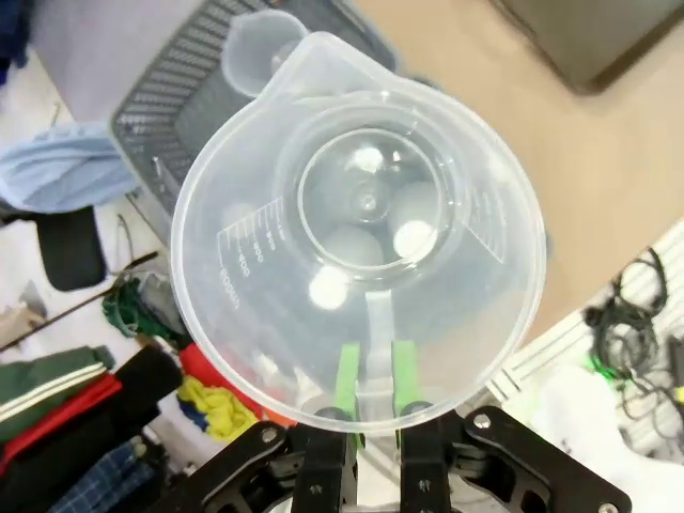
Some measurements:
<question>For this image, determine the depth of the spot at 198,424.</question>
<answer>Maybe 158.1cm.</answer>
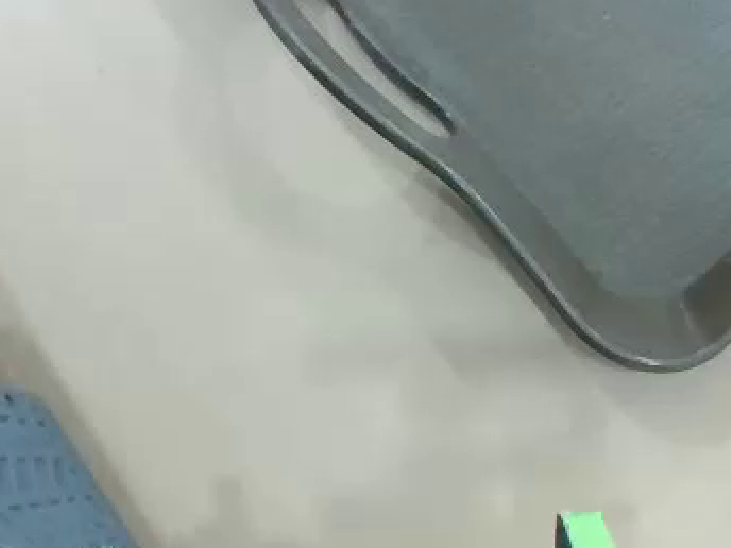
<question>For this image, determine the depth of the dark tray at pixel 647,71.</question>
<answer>Maybe 25.0cm.</answer>
